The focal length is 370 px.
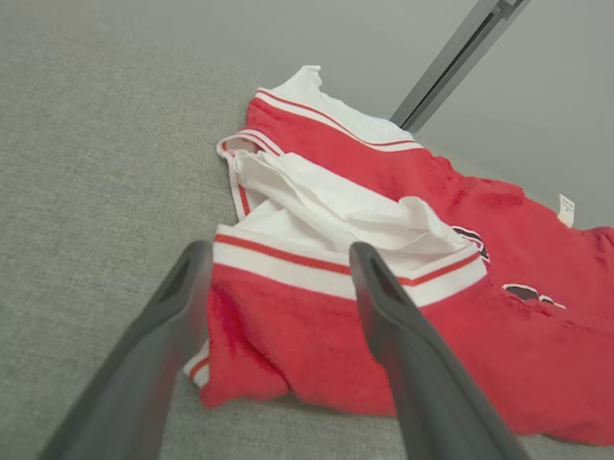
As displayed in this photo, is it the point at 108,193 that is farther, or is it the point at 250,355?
the point at 108,193

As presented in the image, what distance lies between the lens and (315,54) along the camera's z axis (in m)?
0.625

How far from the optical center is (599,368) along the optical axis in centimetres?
23.6

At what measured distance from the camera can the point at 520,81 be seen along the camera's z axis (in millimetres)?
647

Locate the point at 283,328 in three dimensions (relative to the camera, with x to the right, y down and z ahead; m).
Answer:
(-0.010, 0.040, 0.152)

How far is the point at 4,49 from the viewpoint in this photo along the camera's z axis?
0.214m

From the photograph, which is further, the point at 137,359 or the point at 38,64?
the point at 38,64

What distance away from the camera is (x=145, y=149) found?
0.681 feet

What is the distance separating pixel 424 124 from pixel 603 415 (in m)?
0.593

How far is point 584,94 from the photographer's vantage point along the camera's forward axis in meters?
0.655

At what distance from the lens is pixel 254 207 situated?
0.212 m

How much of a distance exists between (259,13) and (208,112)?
16.46 inches

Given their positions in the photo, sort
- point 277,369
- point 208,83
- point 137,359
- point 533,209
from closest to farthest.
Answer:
1. point 137,359
2. point 277,369
3. point 208,83
4. point 533,209

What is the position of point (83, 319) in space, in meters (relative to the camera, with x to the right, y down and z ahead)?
(-0.087, 0.035, 0.140)

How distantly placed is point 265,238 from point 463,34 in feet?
1.966

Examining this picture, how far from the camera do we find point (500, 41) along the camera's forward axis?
602mm

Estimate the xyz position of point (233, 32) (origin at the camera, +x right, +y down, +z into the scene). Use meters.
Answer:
(-0.122, -0.328, 0.603)

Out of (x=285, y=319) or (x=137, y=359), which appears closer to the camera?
(x=137, y=359)

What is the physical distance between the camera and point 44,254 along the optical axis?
0.148 meters

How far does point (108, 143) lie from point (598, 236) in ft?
1.539

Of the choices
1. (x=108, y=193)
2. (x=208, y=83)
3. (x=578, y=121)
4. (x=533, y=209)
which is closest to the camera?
(x=108, y=193)

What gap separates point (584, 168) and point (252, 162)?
2.705 feet

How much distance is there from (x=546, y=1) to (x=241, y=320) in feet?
2.236
